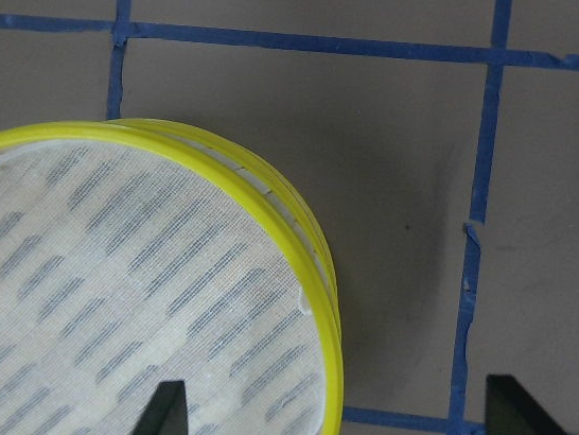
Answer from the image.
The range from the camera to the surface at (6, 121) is 332 mm.
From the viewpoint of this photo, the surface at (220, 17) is 314 mm away.
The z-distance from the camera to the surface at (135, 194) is 233 mm.
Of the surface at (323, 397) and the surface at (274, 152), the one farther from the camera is the surface at (274, 152).
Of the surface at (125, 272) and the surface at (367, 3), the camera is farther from the surface at (367, 3).
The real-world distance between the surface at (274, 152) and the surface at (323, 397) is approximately 158 mm.
